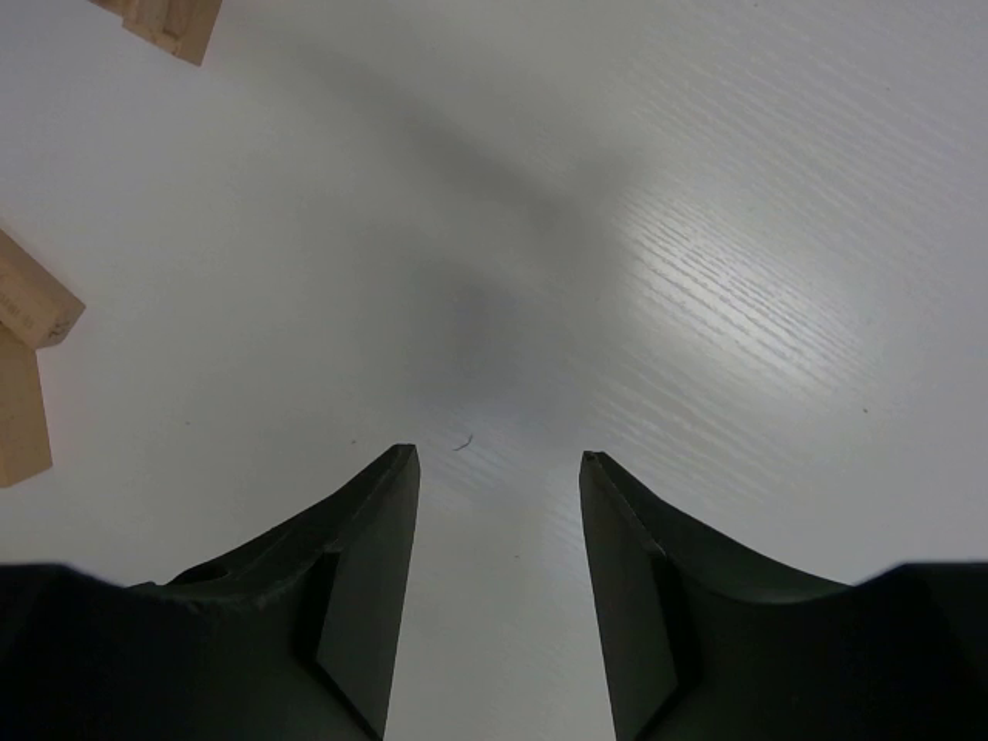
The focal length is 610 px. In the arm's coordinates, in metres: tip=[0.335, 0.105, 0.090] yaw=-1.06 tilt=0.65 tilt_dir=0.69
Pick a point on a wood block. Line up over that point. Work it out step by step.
Wood block: at (25, 451)
Going straight down, the gripper lands at: (531, 375)
Error right in the picture ≈ -0.235 m
Error up in the picture ≈ -0.039 m
Picture right, in the arm's axes = (cos(yaw), sin(yaw)) = (cos(-1.06), sin(-1.06)) = (0.489, -0.872)
Picture up, in the arm's axes = (-sin(yaw), cos(yaw)) = (0.872, 0.489)
Move = error right × picture right + error up × picture up = -0.235 × (0.489, -0.872) + (-0.039) × (0.872, 0.489) = (-0.149, 0.186) m
New position = tip + move = (0.335, 0.105) + (-0.149, 0.186) = (0.186, 0.291) m
Length of the move = √((-0.149)² + 0.186²) = 0.238 m
Already lined up (within 0.02 m)? 0.238 ≥ 0.02, so no
